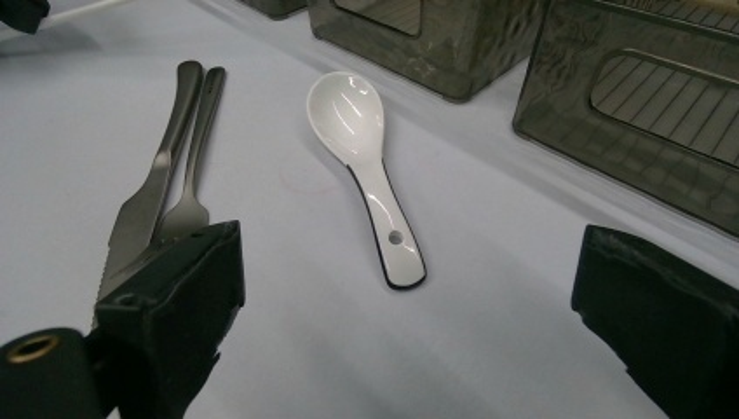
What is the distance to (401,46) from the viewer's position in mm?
239

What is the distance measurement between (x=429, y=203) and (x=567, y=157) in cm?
8.1

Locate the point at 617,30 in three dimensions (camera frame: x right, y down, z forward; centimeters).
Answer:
(10.1, -7.2, 15.3)

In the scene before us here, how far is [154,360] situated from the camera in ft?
0.185

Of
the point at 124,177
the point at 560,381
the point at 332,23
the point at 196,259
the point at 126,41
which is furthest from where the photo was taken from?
the point at 126,41

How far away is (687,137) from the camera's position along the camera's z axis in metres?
0.207

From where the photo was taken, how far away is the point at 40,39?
323 millimetres

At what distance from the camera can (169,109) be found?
24.7 cm

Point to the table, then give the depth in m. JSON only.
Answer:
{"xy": [487, 288], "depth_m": 0.154}

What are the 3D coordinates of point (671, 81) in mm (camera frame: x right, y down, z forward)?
(194, -82, 241)

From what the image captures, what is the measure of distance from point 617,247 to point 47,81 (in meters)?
0.366

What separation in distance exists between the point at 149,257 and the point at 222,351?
0.058 meters

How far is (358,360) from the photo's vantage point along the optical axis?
0.454 feet

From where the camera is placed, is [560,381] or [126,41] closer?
[560,381]

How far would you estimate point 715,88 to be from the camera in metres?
0.233

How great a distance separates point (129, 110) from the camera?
9.76 inches

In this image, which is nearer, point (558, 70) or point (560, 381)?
point (560, 381)

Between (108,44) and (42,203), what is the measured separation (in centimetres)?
18.1
